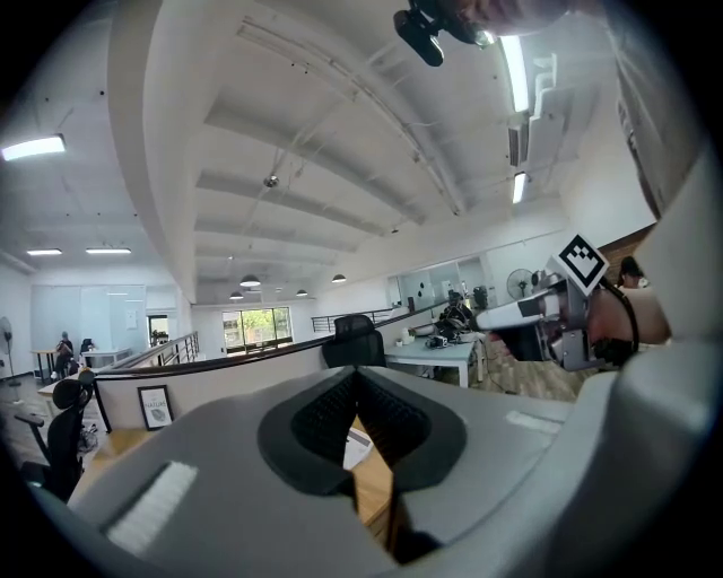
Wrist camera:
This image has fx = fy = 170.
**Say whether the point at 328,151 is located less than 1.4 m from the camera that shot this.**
No.

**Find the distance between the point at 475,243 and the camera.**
About 442.3 cm.

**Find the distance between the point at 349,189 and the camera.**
About 353.5 cm.

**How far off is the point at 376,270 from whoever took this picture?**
About 621.2 cm.

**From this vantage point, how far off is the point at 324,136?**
About 204.7 cm.

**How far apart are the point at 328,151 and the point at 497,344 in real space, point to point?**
About 484.3 cm.

